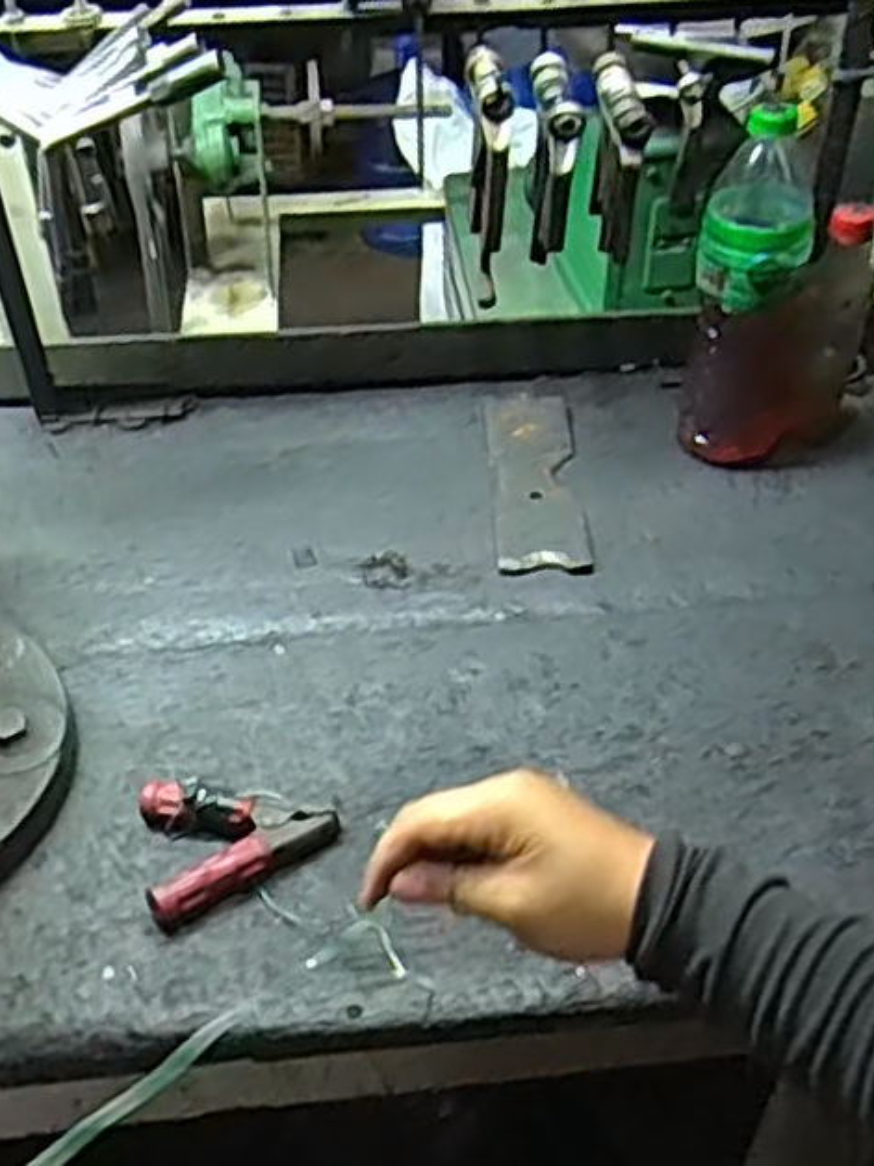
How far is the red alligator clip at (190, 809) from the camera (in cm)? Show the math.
Edge pixels: (138, 804), (254, 814)
Physical span ≈ 7.0 cm
Span in pixels = √((254 - 138)² + (814 - 804)²) = 116 px
Focal length ≈ 1190 px
Depth = focal length × physical span / span in pixels = 1190 × 7.0 / 116 = 71.8 cm
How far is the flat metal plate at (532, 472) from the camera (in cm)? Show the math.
Edge pixels: (531, 394), (545, 569)
Physical span ≈ 14.0 cm
Span in pixels = √((545 - 531)² + (569 - 394)²) = 176 px
Depth = focal length × physical span / span in pixels = 1190 × 14.0 / 176 = 94.7 cm
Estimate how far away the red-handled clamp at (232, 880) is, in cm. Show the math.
Edge pixels: (151, 917), (337, 814)
Physical span ≈ 12.2 cm
Span in pixels = √((337 - 151)² + (917 - 814)²) = 213 px
Depth = focal length × physical span / span in pixels = 1190 × 12.2 / 213 = 68.2 cm
